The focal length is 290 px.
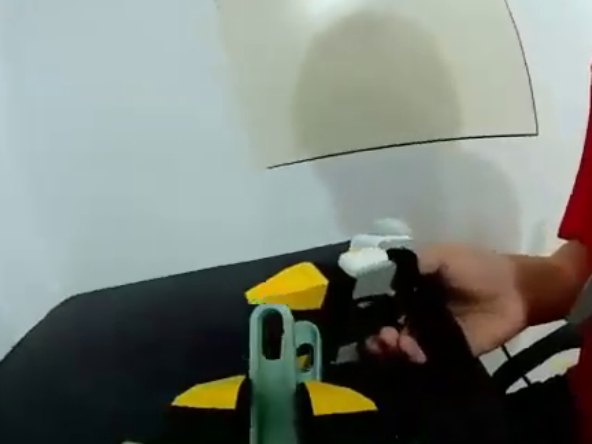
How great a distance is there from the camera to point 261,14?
38.7 centimetres

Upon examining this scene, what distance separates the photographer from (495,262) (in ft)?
0.635

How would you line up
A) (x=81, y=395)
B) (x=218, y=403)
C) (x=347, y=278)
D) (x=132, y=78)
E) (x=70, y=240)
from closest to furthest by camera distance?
(x=218, y=403), (x=347, y=278), (x=81, y=395), (x=132, y=78), (x=70, y=240)

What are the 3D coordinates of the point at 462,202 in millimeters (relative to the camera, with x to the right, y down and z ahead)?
(320, -44, 491)

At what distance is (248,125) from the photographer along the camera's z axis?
446 mm

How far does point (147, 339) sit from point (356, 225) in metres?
0.377

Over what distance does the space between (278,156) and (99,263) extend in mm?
429

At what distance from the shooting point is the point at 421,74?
16.84 inches

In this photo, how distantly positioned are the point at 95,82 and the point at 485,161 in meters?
0.752

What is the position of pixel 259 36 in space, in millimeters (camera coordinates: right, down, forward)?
(-53, -304, 400)

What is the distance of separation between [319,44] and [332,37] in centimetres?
2.5

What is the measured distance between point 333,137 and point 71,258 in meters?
0.594

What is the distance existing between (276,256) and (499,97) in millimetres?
551

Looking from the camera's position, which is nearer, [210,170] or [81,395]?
[81,395]

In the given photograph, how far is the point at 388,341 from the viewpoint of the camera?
0.199m

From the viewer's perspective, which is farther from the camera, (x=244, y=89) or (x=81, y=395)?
(x=244, y=89)

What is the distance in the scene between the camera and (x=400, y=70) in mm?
425

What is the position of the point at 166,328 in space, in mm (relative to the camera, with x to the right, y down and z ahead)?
(-171, 139, 339)

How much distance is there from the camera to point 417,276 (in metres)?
0.206

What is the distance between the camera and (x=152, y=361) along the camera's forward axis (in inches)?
10.87

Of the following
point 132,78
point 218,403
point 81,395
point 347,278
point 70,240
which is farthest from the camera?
point 70,240

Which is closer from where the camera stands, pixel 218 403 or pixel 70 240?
pixel 218 403

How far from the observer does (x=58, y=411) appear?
189mm
